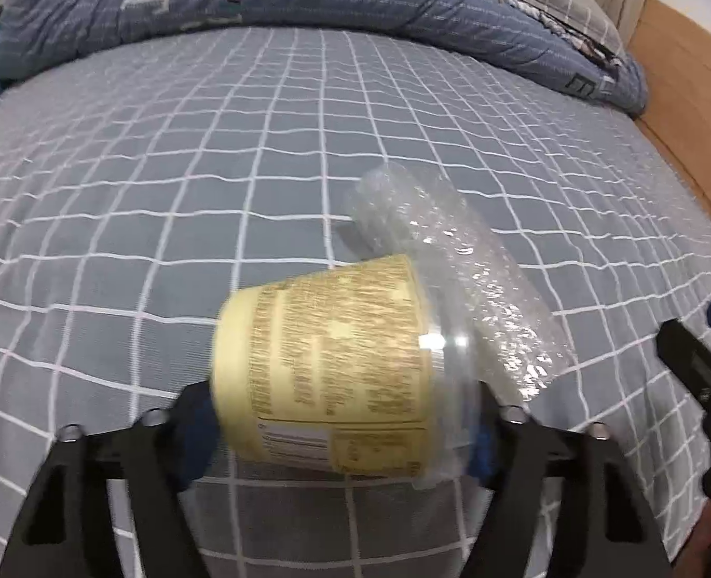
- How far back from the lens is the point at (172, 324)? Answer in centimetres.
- ~13.7 cm
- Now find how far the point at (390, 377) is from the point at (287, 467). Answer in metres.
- ~0.078 m
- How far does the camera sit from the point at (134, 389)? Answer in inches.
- ~4.6 in
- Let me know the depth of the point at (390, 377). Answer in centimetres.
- ~7.3 cm
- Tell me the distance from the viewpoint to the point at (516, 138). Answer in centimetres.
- ~33.0 cm
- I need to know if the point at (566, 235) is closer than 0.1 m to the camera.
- Nope
